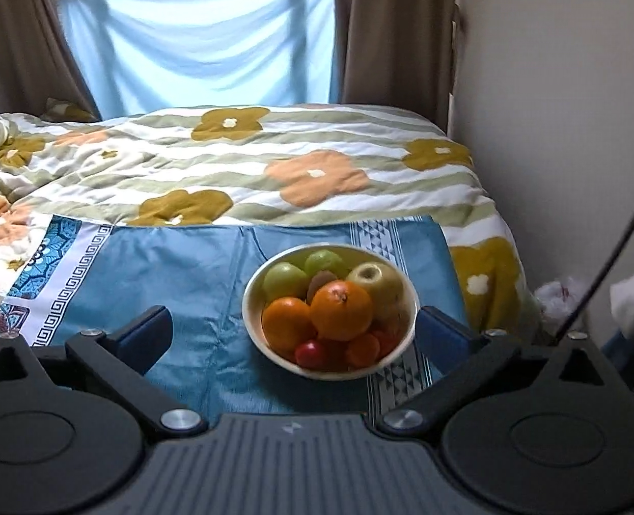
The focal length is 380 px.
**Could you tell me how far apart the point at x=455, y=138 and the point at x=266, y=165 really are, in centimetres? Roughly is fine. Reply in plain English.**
distance from the point at x=455, y=138 to the point at x=266, y=165 is roughly 89 cm

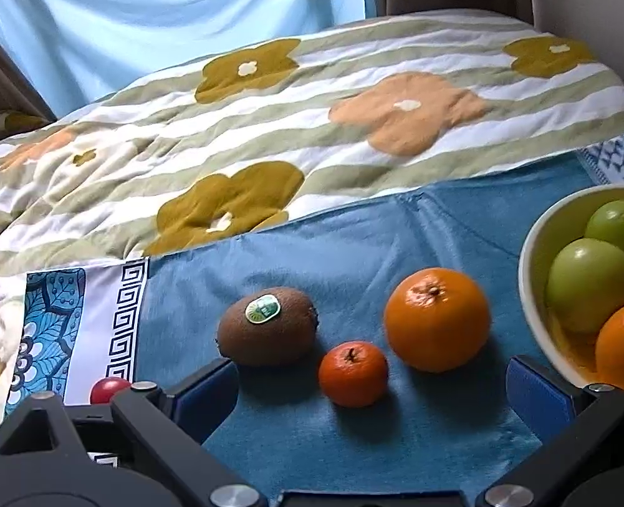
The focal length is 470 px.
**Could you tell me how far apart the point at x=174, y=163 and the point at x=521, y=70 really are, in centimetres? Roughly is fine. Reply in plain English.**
distance from the point at x=174, y=163 to the point at x=521, y=70 is roughly 76 cm

